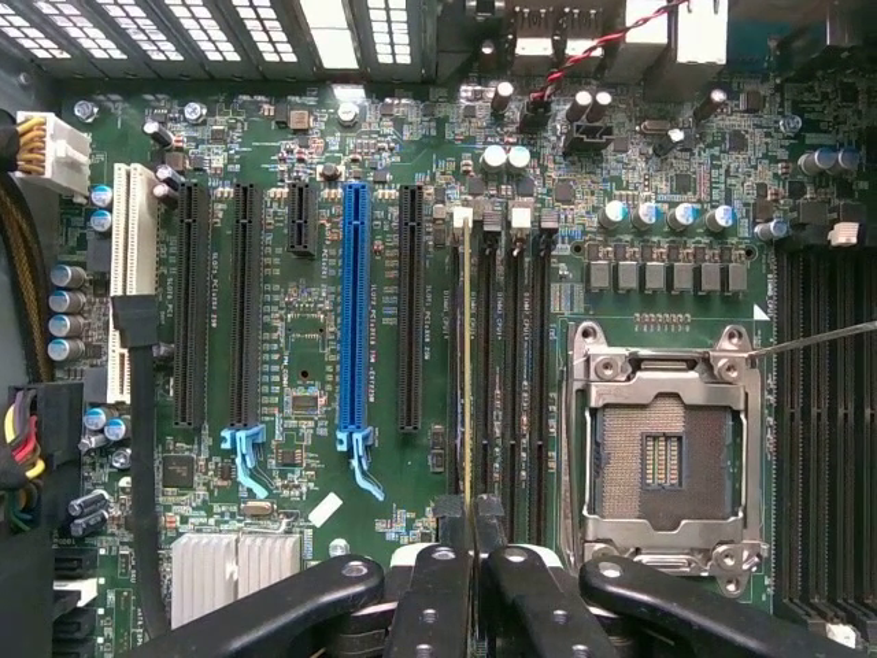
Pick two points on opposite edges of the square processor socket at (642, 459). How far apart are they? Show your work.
Physical span ≈ 7.3 cm
Edges: (571, 462), (761, 455)
Span in the image = √((761 - 571)² + (462 - 455)²) = 190 px
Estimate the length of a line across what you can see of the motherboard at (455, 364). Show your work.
Physical span ≈ 27.0 cm
Edges: (58, 370), (770, 361)
Span in the image = √((770 - 58)² + (370 - 361)²) = 712 px
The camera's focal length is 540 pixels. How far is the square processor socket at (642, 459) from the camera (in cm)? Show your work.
Depth = focal length · physical span / span in the image = 540 · 7.3 / 190 = 20.7 cm
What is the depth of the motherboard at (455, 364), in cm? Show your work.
Depth = focal length · physical span / span in the image = 540 · 27.0 / 712 = 20.5 cm
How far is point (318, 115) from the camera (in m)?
0.206
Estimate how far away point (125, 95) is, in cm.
20.5
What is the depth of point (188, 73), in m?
0.200
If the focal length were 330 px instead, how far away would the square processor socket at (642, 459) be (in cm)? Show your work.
Depth = focal length · physical span / span in the image = 330 · 7.3 / 190 = 12.7 cm
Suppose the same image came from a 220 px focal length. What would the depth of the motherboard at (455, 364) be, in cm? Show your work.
Depth = focal length · physical span / span in the image = 220 · 27.0 / 712 = 8.3 cm
